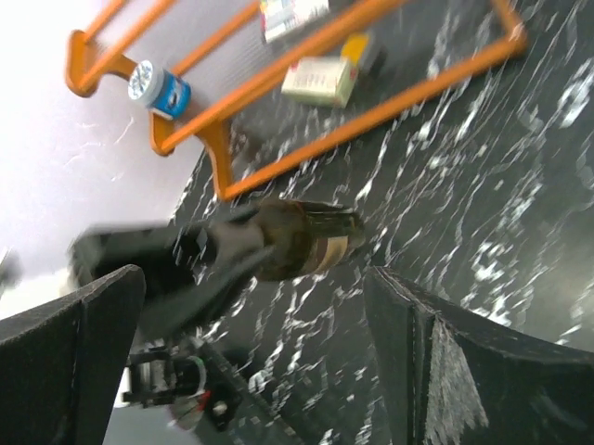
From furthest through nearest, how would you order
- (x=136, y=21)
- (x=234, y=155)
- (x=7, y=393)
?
(x=234, y=155), (x=136, y=21), (x=7, y=393)

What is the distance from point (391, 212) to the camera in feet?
1.78

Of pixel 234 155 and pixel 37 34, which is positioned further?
pixel 234 155

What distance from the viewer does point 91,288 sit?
0.11 m

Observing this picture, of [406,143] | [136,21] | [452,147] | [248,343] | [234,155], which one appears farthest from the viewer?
[234,155]

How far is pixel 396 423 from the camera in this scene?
0.12m

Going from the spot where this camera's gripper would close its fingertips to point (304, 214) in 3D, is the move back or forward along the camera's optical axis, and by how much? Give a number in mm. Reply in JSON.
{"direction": "forward", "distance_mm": 184}

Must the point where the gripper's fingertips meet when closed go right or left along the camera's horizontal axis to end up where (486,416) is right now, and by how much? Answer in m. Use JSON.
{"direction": "right", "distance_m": 0.049}

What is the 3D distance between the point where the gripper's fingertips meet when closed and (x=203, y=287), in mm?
125

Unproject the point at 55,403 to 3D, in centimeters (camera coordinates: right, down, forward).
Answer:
(-5.3, 4.0, 8.5)

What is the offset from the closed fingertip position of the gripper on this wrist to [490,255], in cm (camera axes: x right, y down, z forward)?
(23.2, 1.8, 31.2)

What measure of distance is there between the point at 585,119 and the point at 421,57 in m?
0.22

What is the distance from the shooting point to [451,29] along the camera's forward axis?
1.810 feet

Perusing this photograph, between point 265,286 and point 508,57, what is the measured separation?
1.477 ft

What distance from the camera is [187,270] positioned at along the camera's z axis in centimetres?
26.4

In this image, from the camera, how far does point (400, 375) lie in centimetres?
11.3

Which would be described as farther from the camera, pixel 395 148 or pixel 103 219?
pixel 103 219

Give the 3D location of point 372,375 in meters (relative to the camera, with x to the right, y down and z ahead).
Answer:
(0.094, 0.192, 0.505)

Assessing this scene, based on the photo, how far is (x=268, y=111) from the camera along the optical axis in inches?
28.39

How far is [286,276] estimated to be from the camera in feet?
1.12

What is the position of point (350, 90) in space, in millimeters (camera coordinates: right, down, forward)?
(78, -194, 597)

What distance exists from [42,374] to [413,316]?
0.282ft

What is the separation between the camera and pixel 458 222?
0.49 meters

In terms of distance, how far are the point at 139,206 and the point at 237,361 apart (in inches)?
14.89

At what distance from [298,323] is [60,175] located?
0.48 m

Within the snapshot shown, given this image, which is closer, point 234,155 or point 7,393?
point 7,393

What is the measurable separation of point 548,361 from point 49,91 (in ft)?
2.41
